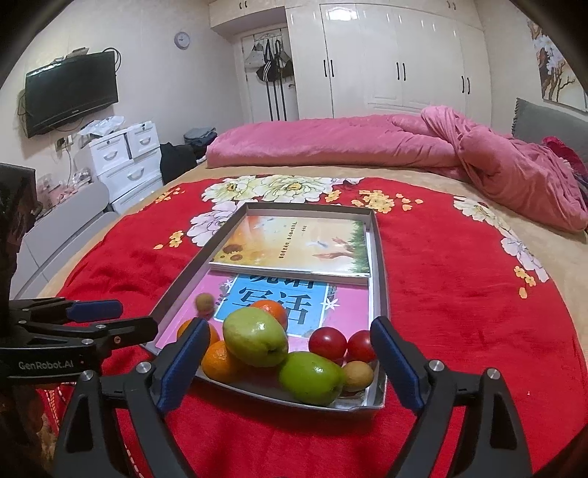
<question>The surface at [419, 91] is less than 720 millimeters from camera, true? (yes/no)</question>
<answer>No.</answer>
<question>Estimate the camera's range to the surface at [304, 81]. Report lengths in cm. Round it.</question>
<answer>About 199 centimeters.</answer>
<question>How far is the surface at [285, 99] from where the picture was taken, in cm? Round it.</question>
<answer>About 268 centimeters.</answer>
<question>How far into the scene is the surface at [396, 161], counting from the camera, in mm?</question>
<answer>About 612 millimeters.</answer>
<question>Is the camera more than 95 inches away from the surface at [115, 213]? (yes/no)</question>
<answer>No.</answer>
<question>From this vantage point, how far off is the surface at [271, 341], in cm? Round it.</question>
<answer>About 14 centimeters.</answer>
